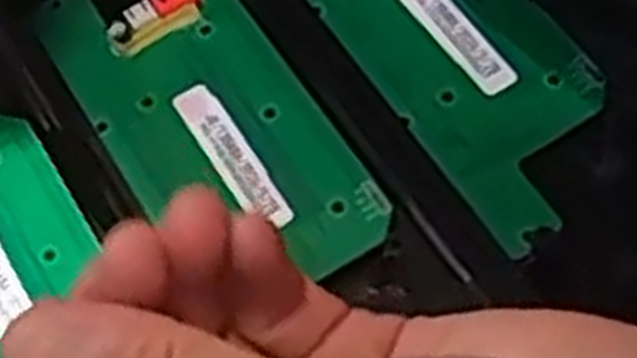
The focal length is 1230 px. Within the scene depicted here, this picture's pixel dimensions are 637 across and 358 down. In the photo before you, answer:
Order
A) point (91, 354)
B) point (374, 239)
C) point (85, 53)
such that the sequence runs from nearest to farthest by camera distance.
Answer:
point (91, 354) → point (374, 239) → point (85, 53)

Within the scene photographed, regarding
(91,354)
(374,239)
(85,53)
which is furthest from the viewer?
(85,53)

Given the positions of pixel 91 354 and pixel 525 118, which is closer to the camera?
pixel 91 354

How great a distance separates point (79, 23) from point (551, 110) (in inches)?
5.27

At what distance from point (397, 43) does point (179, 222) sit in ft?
0.47

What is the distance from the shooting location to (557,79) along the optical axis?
328 mm

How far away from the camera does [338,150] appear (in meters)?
0.32

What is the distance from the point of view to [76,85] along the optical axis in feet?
1.11

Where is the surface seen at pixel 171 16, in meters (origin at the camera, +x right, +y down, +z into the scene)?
(-0.041, -0.046, 0.342)

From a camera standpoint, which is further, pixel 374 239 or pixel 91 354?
pixel 374 239

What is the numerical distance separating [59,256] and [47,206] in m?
0.02

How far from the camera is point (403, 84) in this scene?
1.087 ft

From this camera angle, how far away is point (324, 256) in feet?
1.01

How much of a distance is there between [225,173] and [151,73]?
0.128 feet

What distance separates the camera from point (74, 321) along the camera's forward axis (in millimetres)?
196

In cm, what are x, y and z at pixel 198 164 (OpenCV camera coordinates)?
(-3.2, -0.4, 32.3)

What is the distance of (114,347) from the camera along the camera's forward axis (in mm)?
196

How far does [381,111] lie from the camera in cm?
32.8

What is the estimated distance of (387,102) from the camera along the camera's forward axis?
0.33 metres

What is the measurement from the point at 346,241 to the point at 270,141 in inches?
1.40

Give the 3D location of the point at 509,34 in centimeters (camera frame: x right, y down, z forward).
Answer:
(5.3, -4.0, 33.8)
